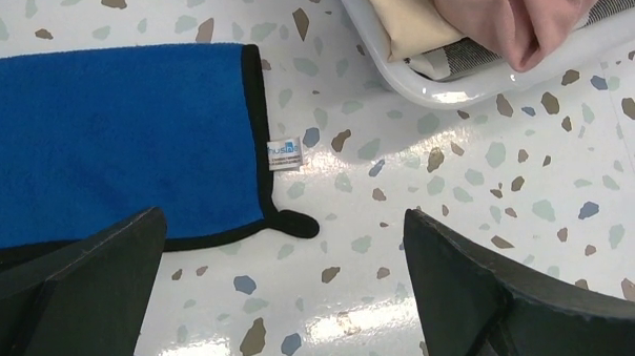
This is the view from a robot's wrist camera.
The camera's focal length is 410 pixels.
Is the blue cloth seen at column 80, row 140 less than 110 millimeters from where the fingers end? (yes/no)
No.
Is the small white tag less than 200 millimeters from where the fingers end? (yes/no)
Yes.
